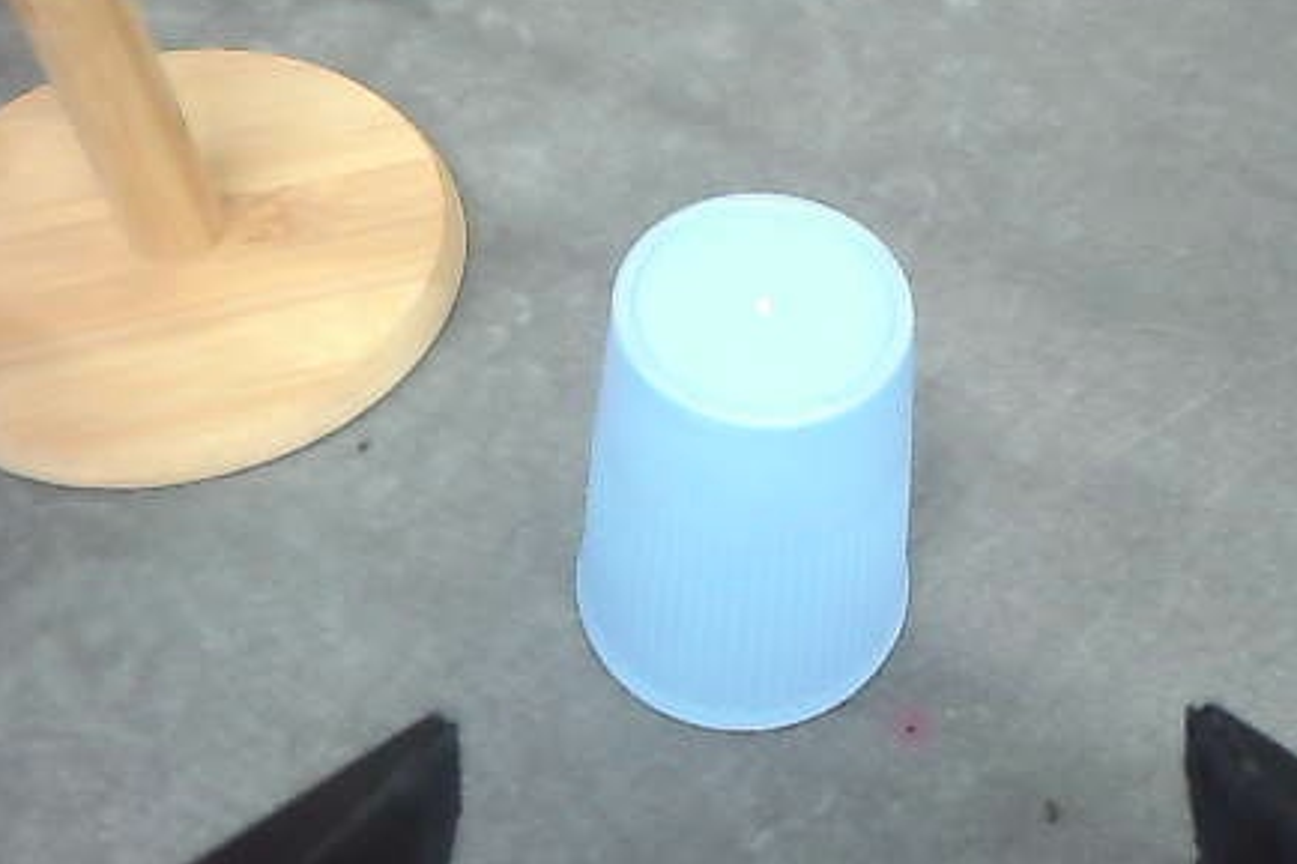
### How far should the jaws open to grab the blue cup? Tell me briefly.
Looks like 6.5 cm.

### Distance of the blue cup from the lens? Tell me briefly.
Approximately 25.3 cm.

